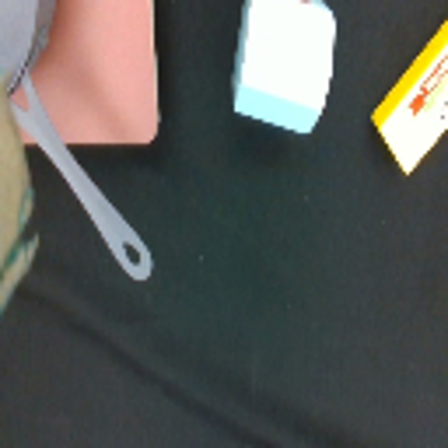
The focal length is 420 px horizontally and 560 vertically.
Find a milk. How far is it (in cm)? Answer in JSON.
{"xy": [285, 64], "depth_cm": 24.2}
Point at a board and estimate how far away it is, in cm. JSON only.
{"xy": [96, 71], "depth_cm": 27.0}
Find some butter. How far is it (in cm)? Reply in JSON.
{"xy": [418, 99], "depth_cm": 29.6}
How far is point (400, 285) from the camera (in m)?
0.360
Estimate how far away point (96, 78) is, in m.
0.271
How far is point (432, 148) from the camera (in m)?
0.326
